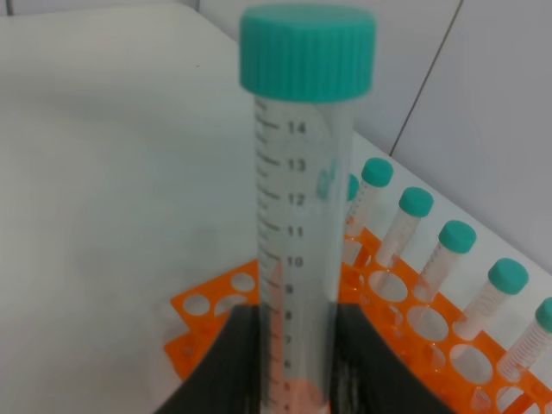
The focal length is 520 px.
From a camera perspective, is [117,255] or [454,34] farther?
[454,34]

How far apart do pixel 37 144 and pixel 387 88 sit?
0.358m

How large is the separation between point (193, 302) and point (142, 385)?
0.060 metres

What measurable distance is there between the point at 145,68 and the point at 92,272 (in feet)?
1.017

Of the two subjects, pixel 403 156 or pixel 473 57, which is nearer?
pixel 473 57

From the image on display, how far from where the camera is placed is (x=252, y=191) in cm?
50.8

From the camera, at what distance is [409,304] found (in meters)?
0.369

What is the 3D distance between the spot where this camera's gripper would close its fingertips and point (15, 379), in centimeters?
26.5

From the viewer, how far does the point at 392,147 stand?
0.605 m

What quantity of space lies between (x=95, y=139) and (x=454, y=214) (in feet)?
1.224

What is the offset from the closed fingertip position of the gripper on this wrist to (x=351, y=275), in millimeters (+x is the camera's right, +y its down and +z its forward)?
(52, 20, 267)

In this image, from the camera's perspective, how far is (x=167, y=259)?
0.418 metres

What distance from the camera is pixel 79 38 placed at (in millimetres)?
626

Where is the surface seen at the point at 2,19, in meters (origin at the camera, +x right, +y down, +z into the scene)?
(-0.317, -0.217, 0.610)

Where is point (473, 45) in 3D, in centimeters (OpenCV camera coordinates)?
(18.0, -14.9, 48.7)

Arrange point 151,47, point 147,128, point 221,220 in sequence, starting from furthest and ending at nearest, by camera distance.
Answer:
point 151,47, point 147,128, point 221,220

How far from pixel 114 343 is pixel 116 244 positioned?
32.8 cm

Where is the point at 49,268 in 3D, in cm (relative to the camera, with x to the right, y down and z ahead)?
(-16.5, 4.4, 38.3)

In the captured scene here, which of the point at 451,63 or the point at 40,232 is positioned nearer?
the point at 40,232

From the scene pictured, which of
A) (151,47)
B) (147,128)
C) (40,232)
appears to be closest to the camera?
(40,232)

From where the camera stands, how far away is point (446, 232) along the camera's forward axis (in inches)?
12.91

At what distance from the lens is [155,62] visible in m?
0.634

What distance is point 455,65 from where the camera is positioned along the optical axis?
1.669 ft

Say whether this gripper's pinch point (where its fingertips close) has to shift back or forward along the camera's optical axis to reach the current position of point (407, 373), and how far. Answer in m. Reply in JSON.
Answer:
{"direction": "back", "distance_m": 0.040}

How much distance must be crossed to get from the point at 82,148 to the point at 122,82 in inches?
5.08

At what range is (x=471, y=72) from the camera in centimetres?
49.9

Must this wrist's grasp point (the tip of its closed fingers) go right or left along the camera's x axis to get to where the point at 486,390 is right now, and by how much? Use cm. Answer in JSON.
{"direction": "right", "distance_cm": 3.7}
